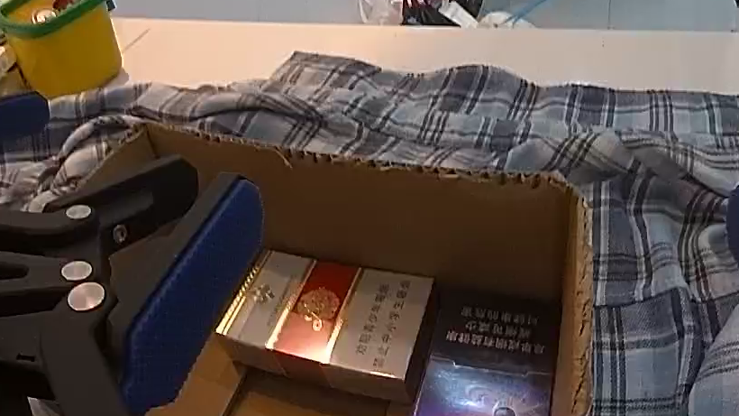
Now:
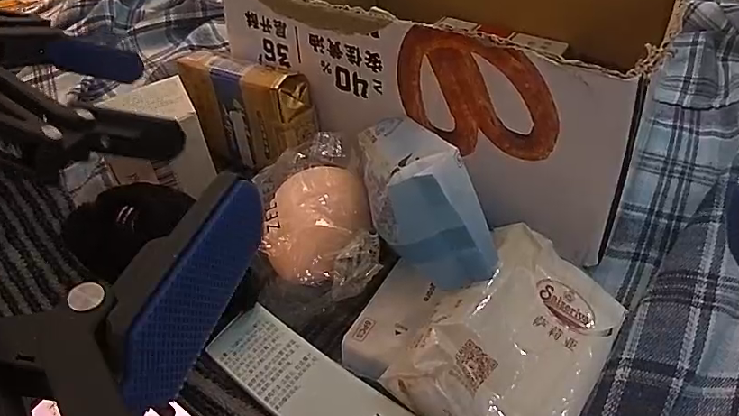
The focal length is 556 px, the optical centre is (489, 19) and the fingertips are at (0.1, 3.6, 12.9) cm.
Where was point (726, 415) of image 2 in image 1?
out of view
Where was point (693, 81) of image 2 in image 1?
[604, 259]
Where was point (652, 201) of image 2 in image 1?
out of view
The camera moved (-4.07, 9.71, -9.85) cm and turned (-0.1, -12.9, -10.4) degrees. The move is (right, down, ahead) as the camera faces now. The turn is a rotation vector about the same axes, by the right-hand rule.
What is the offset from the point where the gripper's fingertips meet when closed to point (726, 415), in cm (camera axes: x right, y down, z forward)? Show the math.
Same point in image 1: out of view, so can't triangulate
Estimated depth ≈ 14.3 cm
Right of the camera ≈ 8.2 cm
Down from the camera ≈ 13.7 cm
From the fingertips = (right, down, depth) − fingertips = (8.2, 13.7, 14.3) − (0.1, 3.6, 12.9) = (8.1, 10.1, 1.4) cm
Between the fingers? no
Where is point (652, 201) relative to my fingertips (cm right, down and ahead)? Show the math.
Same point in image 1: out of view, so can't triangulate
Estimated depth ≈ 25.3 cm
Right of the camera ≈ 7.9 cm
Down from the camera ≈ 8.9 cm
From the fingertips = (right, down, depth) − fingertips = (7.9, 8.9, 25.3) − (0.1, 3.6, 12.9) = (7.8, 5.3, 12.4) cm
Between the fingers? no
